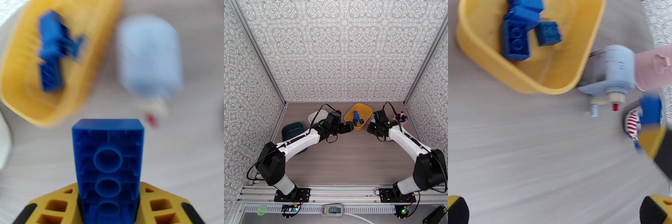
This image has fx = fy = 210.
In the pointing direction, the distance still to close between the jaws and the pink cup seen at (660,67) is 32 cm.
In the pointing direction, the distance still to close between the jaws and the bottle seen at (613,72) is 21 cm.
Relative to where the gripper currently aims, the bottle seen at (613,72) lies 9 cm right and 1 cm up.
